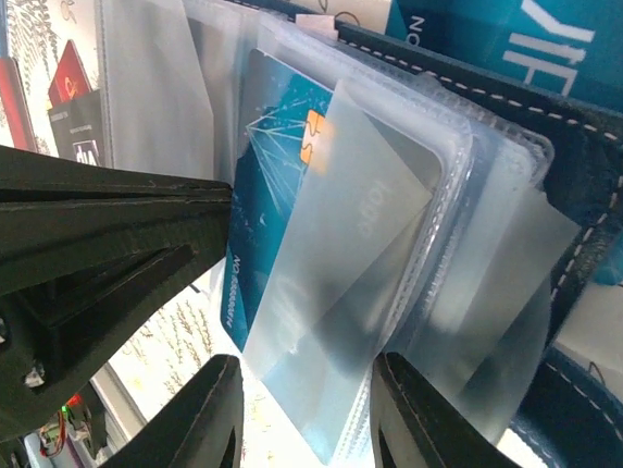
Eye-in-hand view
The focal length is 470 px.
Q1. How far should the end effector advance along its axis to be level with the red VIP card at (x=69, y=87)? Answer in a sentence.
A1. The axial distance from the jaws to the red VIP card at (x=69, y=87) is 5.8 inches.

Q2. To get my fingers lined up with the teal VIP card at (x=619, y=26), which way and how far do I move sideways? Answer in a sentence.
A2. Compared with the fingertips, the teal VIP card at (x=619, y=26) sits off to the side by 1.6 inches to the right.

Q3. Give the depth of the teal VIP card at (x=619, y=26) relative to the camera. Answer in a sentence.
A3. From the lens, the teal VIP card at (x=619, y=26) is about 2.5 inches away.

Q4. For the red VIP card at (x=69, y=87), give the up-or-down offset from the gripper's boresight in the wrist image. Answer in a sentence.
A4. To bring the jaws onto the red VIP card at (x=69, y=87) vertically in the wrist view, the gripper should travel 1.2 inches up.

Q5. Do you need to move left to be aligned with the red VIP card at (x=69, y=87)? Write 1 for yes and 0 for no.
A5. 1

